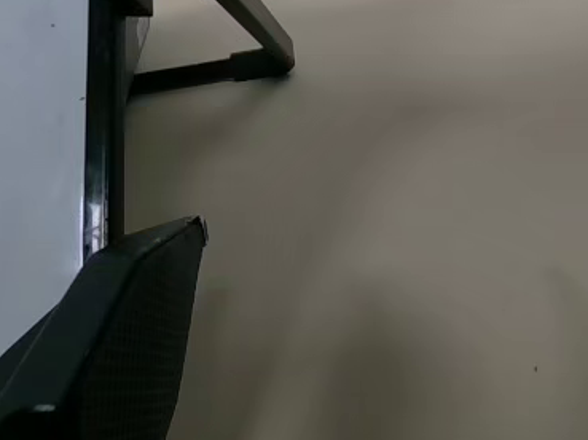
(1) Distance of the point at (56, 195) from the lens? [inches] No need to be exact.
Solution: 4
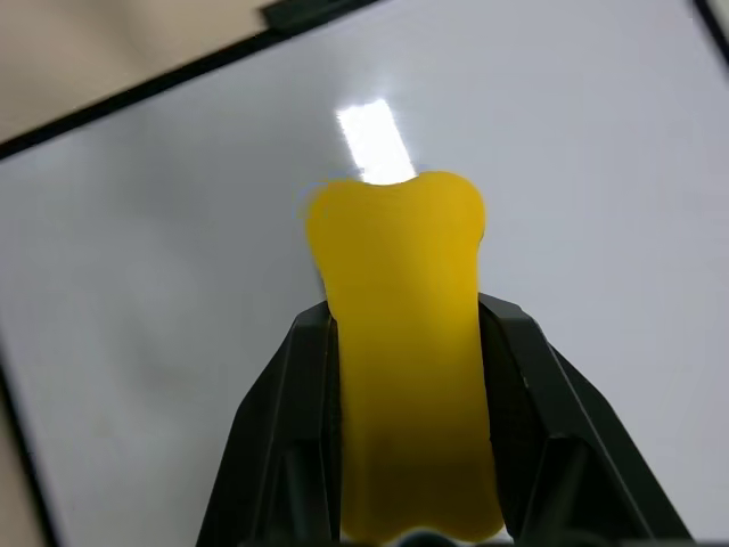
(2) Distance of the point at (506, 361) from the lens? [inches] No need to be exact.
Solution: 3
